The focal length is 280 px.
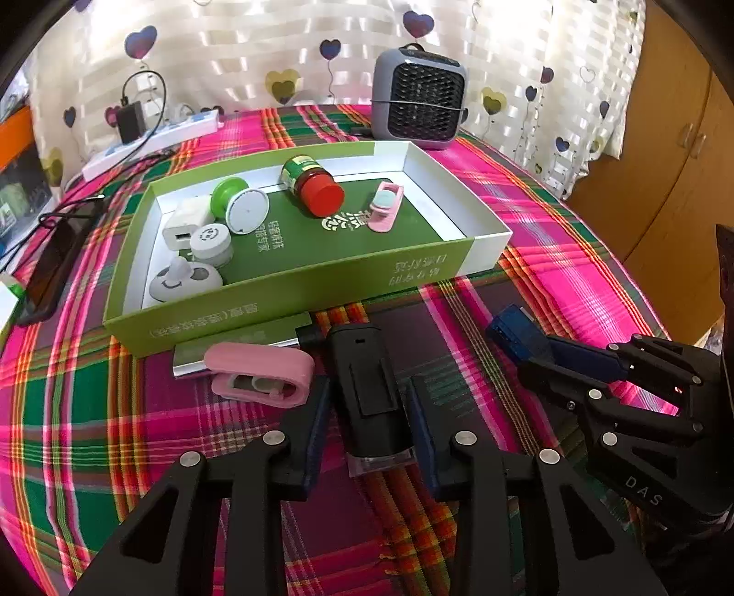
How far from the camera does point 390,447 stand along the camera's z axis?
0.319 feet

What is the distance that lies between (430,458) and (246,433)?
8.1 cm

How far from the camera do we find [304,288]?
0.426 feet

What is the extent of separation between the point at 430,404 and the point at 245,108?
0.559m

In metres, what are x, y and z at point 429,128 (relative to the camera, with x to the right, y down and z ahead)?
(0.077, -0.223, 0.286)

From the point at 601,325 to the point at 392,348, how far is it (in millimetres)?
183

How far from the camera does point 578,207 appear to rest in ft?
2.414

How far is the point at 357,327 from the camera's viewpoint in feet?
0.413

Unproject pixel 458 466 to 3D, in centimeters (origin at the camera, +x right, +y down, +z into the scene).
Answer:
(2.6, 4.4, 6.8)

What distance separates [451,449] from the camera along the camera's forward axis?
7.3 centimetres

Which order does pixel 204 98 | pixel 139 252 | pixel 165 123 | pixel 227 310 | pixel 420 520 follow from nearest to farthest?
pixel 420 520, pixel 227 310, pixel 139 252, pixel 165 123, pixel 204 98

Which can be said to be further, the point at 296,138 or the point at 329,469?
the point at 296,138

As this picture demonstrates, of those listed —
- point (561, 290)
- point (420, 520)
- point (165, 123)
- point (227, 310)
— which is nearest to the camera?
point (420, 520)

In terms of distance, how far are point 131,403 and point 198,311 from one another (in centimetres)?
6.7

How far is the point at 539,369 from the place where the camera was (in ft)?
0.400

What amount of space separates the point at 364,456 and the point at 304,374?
40 mm

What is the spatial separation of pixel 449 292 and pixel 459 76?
0.281 metres

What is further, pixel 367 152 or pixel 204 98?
pixel 204 98

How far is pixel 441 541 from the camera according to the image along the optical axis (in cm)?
8.8

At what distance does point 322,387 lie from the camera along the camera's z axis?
104 millimetres

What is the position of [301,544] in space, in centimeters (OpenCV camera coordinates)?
(-2.6, 9.4, 8.3)

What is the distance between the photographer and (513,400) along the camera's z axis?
0.434ft

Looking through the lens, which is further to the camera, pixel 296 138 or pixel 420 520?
pixel 296 138
